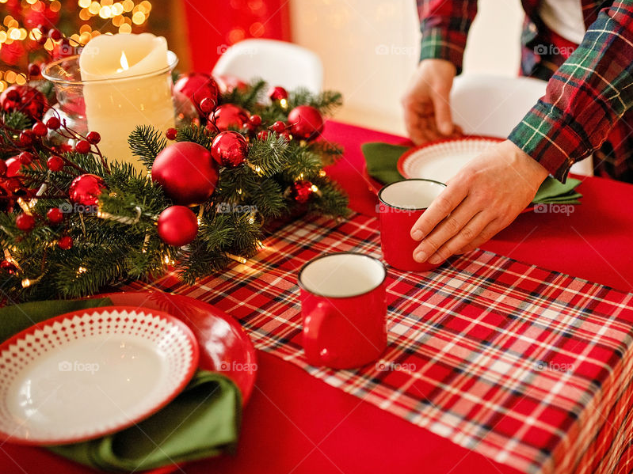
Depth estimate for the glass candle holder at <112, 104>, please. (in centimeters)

107.5 cm

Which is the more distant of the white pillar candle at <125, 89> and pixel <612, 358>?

The white pillar candle at <125, 89>

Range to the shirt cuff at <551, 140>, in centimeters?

111.2 cm

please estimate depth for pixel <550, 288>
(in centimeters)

101.4 cm

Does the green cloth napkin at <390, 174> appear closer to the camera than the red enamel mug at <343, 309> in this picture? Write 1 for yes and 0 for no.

0

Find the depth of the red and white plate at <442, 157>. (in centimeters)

129.0 cm

